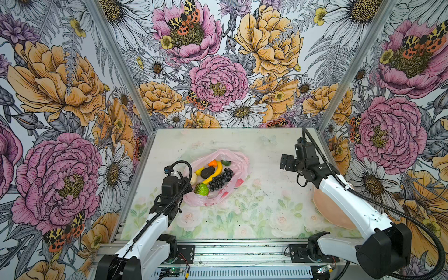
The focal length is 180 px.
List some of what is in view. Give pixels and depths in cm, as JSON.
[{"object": "pink plastic bag", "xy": [241, 167], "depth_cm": 95.7}, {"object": "dark green fake fruit", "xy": [227, 163], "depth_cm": 101.1}, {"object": "dark brown fake fruit", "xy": [206, 172], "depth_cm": 96.5}, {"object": "yellow fake banana", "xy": [220, 166], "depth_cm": 101.8}, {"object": "dark fake grape bunch", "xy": [217, 182], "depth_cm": 93.0}]
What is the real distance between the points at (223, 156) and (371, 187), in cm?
73.7
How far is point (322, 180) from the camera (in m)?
0.55
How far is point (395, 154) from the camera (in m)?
0.72
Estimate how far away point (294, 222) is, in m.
0.84
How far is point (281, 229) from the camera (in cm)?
82.1
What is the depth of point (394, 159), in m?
0.72
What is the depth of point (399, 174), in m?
0.70
